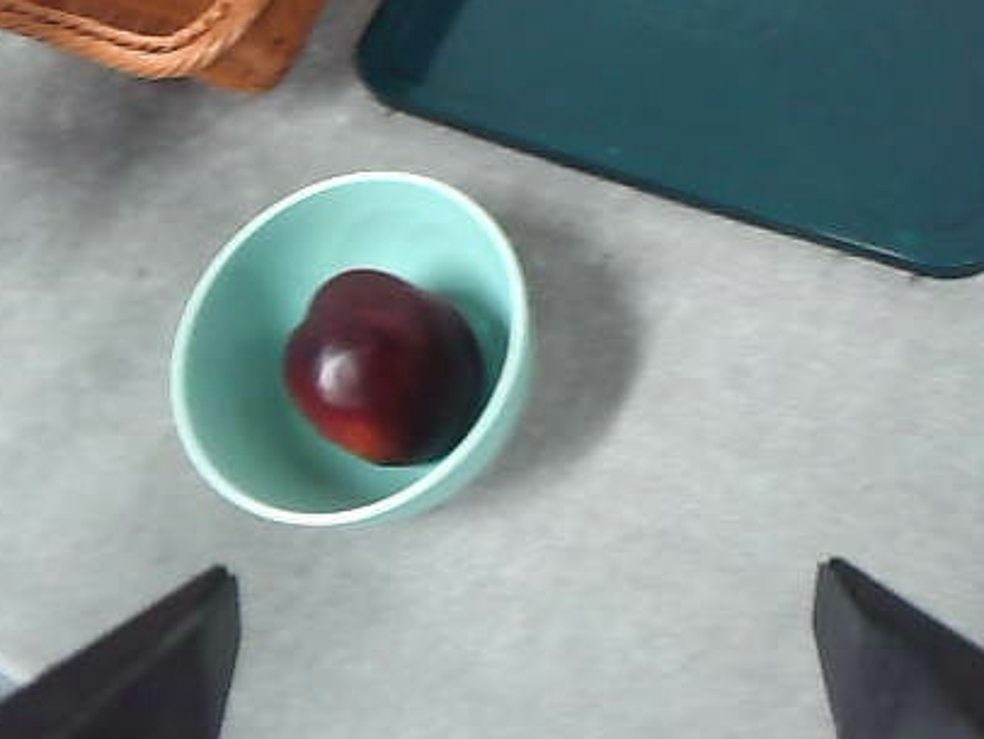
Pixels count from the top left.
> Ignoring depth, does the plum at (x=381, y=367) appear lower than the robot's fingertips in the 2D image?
No.
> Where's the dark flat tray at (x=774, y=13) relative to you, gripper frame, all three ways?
0.092 m to the right, 0.037 m up and 0.316 m forward to get there.
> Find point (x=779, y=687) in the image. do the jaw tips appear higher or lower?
The jaw tips are higher in the image.
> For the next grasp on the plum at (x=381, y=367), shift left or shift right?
Going by the photo, left.
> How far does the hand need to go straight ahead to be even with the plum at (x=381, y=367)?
0.198 m along the approach axis.
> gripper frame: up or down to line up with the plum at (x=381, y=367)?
In gripper coordinates, pointing straight at the plum at (x=381, y=367) requires the gripper to move down.
